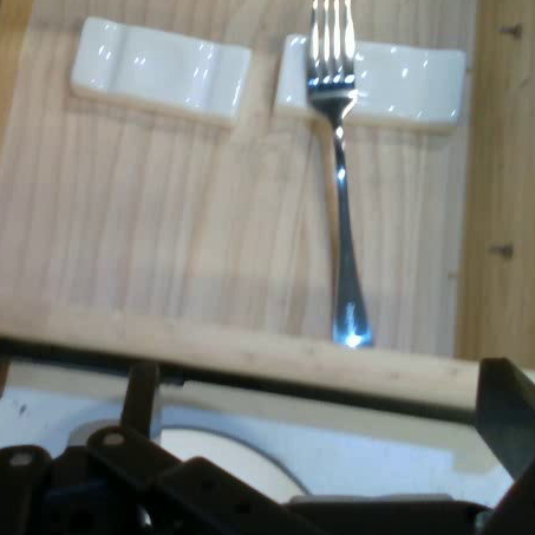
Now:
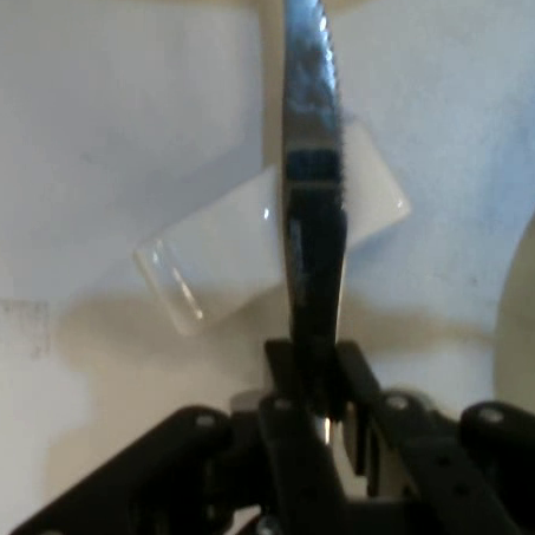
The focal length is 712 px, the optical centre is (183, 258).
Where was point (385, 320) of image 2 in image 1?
out of view
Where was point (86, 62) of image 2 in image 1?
out of view
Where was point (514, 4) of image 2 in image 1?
[15, 429]
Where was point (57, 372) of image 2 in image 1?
out of view
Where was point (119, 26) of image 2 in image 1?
out of view
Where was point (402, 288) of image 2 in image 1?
out of view
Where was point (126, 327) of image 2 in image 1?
out of view
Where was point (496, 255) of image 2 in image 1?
out of view
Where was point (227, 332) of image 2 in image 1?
out of view
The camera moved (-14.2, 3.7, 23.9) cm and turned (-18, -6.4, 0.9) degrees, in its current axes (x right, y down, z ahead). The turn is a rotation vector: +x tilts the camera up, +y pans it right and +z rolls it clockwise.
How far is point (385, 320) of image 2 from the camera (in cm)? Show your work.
Match in image 1: out of view, so can't triangulate
Depth ≈ 20.9 cm
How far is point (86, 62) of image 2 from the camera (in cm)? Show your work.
Match in image 1: out of view, so can't triangulate
Depth ≈ 22.7 cm
